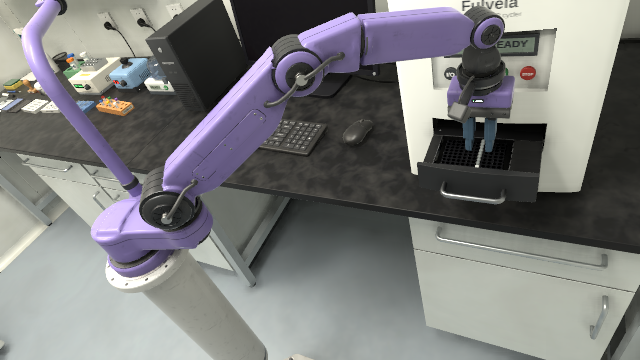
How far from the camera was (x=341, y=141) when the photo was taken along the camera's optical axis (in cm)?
116.7

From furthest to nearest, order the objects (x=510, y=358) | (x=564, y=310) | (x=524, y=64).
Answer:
(x=510, y=358), (x=564, y=310), (x=524, y=64)

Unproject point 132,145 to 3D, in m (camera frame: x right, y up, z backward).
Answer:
(-0.691, 0.127, -1.470)

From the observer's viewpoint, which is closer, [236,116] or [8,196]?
[236,116]

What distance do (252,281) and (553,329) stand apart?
1202 millimetres

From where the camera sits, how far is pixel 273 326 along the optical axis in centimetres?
168.2

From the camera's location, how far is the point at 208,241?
1.686 meters

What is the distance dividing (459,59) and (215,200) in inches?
47.29

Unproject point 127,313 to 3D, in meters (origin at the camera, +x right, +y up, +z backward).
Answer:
(-0.932, -0.646, -1.932)

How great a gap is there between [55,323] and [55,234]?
2.428ft

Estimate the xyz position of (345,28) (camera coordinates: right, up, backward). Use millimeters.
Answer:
(32, 192, -505)

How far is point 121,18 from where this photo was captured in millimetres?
1964

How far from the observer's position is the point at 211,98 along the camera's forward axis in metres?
1.523

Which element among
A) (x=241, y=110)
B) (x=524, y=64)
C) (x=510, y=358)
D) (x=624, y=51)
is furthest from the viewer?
(x=510, y=358)

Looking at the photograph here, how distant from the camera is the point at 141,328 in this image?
1.848 meters

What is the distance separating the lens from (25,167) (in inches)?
98.37

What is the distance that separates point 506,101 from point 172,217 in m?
0.538

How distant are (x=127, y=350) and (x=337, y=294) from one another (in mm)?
975

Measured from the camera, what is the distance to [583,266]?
83.2 centimetres

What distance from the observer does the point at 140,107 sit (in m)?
1.687

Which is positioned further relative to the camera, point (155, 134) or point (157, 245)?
point (155, 134)

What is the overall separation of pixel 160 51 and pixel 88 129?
642 mm

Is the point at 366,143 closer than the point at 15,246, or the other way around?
the point at 366,143
